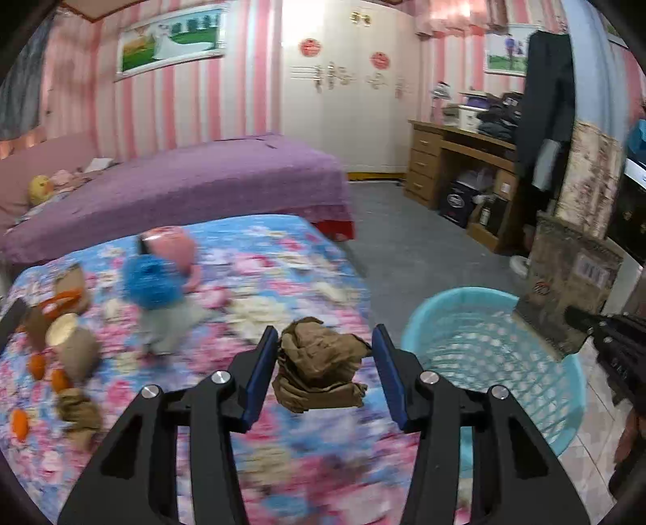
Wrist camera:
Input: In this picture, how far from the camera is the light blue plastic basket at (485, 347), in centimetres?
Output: Approximately 31.4 centimetres.
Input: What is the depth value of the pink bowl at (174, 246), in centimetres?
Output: The depth is 27.0 centimetres.
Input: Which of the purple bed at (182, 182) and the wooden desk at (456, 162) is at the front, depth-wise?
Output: The purple bed is nearer the lens.
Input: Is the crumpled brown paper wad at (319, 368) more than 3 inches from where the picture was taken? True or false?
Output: True.
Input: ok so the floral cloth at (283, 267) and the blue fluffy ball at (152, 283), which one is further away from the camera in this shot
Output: The floral cloth is farther.
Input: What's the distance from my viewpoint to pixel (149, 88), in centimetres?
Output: Its depth is about 168.9 centimetres.
